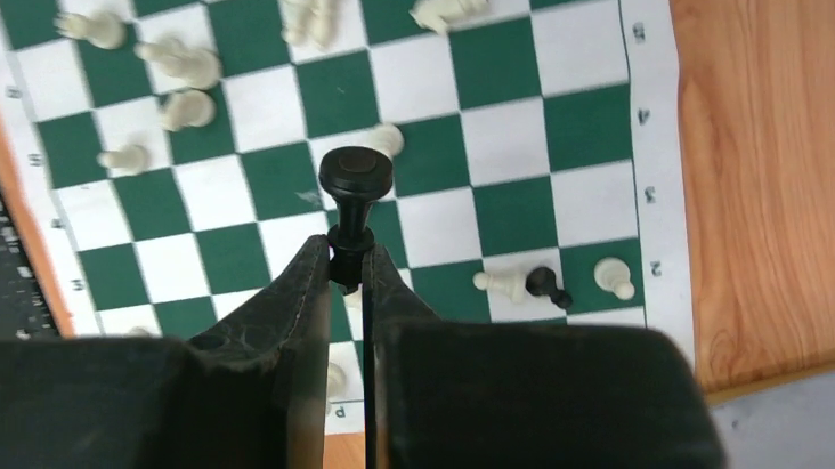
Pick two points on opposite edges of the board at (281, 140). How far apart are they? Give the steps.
Real size ≈ 33.9 cm
Edges: (8, 140), (678, 140)
Size in pixels = 678 - 8 = 670 px
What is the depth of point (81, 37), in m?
0.223
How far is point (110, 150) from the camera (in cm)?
25.8
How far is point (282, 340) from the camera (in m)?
0.075
